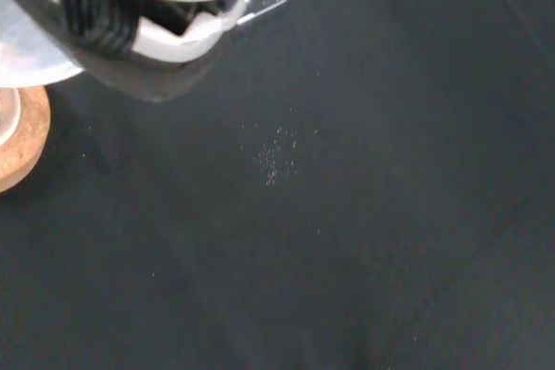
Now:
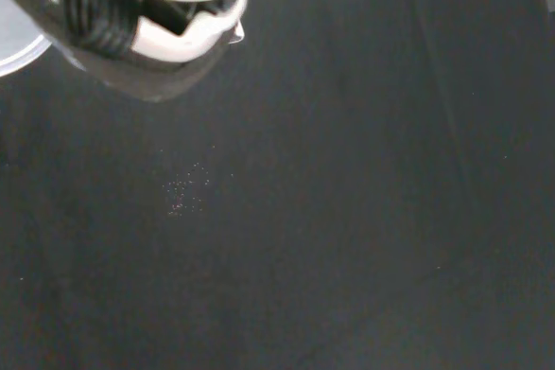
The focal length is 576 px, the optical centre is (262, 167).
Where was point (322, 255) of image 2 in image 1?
[426, 188]
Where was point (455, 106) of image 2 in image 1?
[523, 5]
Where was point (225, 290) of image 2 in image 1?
[339, 242]
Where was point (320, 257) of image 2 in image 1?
[425, 191]
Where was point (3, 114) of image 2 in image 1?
[94, 129]
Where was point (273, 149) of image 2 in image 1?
[348, 97]
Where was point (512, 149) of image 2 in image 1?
out of view
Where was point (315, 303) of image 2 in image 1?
[432, 236]
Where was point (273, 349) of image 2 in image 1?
[403, 289]
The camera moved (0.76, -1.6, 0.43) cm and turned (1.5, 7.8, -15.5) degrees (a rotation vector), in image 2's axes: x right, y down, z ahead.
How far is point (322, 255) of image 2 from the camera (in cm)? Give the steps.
Match in image 1: (426, 188)
Lens distortion: small
Corrected for the turn = (426, 188) rotated by (-1.5, -7.8, 15.5) degrees = (332, 234)
Parallax in y = 234 - 255 = -21 px
Pixels from centre = 234 - 167 = 67 px
Depth = (focal length · move down - pixels from centre · move ahead) / parallax = (576 · (-1.6) - 67 · 0.43) / (-21) = (-921.6 - 28.81) / (-21) = -950.41 / (-21) = 45.3 cm
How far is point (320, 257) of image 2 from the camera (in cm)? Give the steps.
Match in image 1: (425, 191)
Lens distortion: small
Corrected for the turn = (425, 191) rotated by (-1.5, -7.8, 15.5) degrees = (330, 236)
Parallax in y = 236 - 257 = -21 px
Pixels from centre = 236 - 167 = 69 px
Depth = (focal length · move down - pixels from centre · move ahead) / parallax = (576 · (-1.6) - 69 · 0.43) / (-21) = (-921.6 - 29.67) / (-21) = -951.27 / (-21) = 45.3 cm
